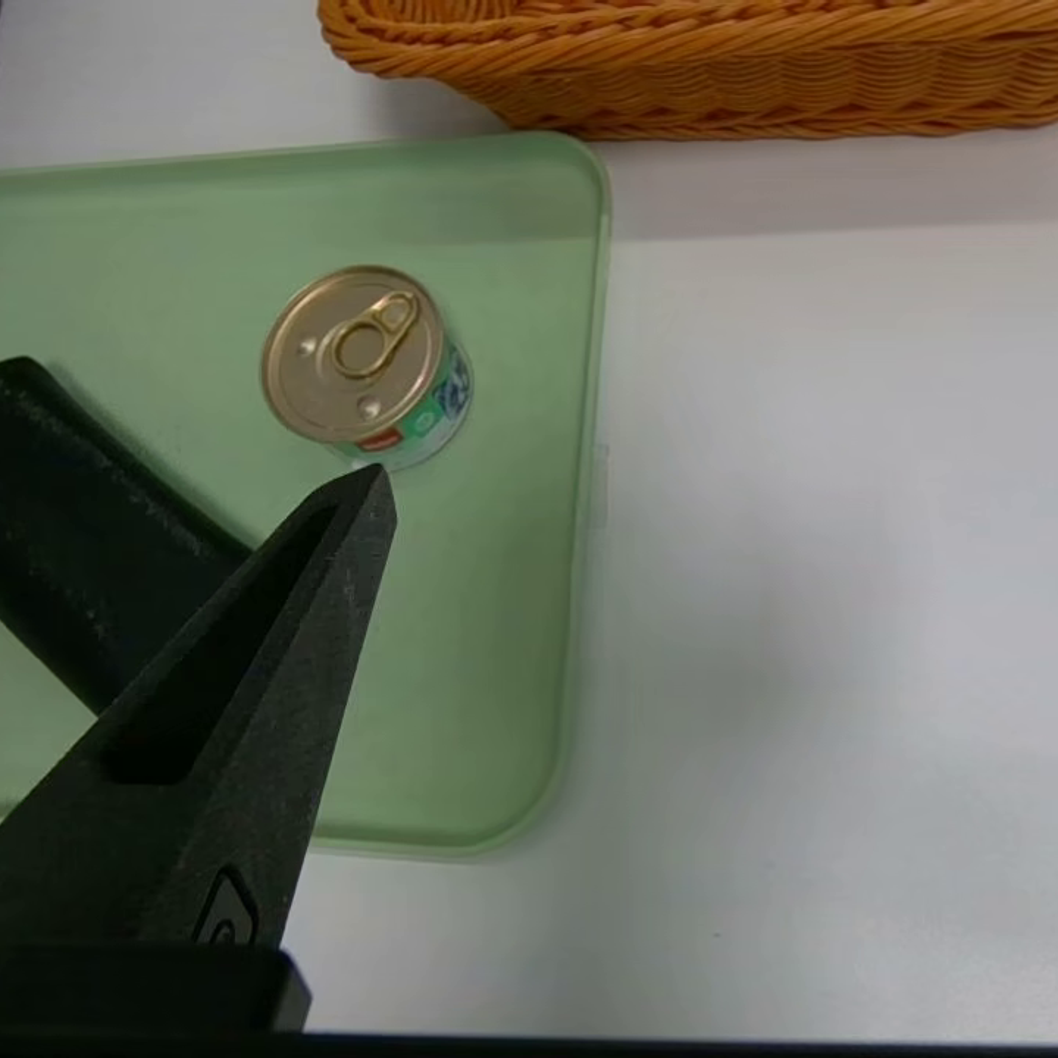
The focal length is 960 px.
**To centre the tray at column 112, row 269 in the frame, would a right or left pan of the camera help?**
Left

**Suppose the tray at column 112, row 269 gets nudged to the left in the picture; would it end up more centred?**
No

